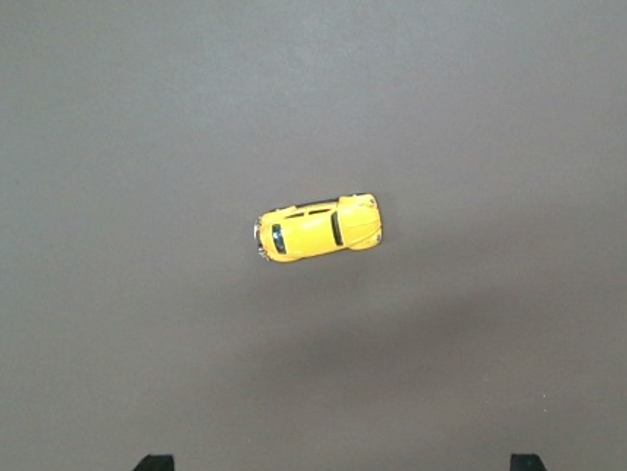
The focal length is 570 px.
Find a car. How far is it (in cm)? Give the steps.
Position in the image: (312, 228)
Endpoints: (256, 238), (380, 218)
Size in the image = √((380 - 256)² + (238 - 218)²) = 126 px
Physical size ≈ 10.8 cm
Distance = focal length · physical size / size in the image = 570 · 10.8 / 126 = 48.9 cm
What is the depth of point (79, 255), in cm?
50.2
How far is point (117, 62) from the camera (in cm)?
47.0
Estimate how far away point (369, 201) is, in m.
0.48
